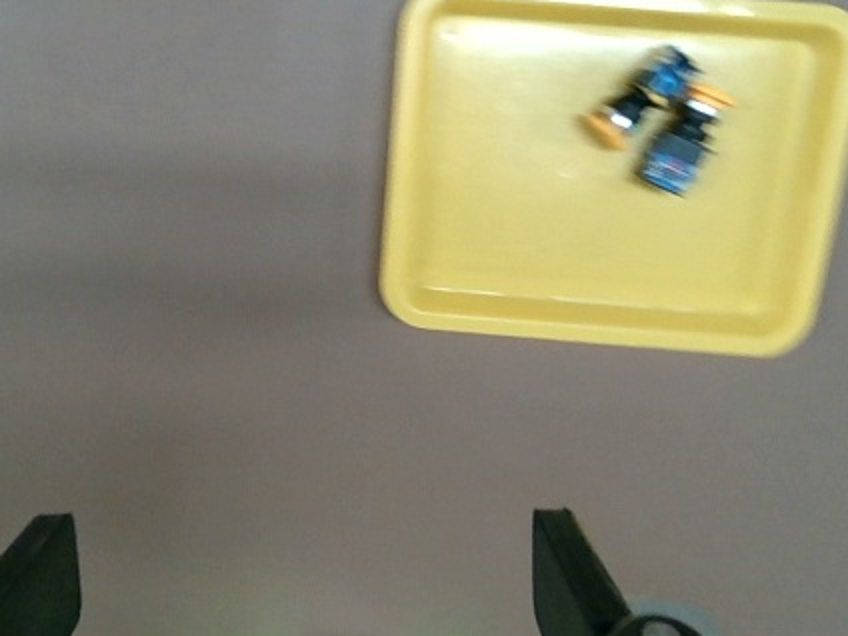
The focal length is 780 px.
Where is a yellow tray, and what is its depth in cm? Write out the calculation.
Location: (523, 231)
Endpoints: (390, 148), (842, 184)
Size in the image = √((842 - 390)² + (184 - 148)²) = 453 px
Actual size ≈ 34.0 cm
Distance = focal length · actual size / size in the image = 780 · 34.0 / 453 = 58.5 cm
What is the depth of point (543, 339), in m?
0.635
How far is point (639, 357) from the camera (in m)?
0.635
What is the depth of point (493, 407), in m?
0.651
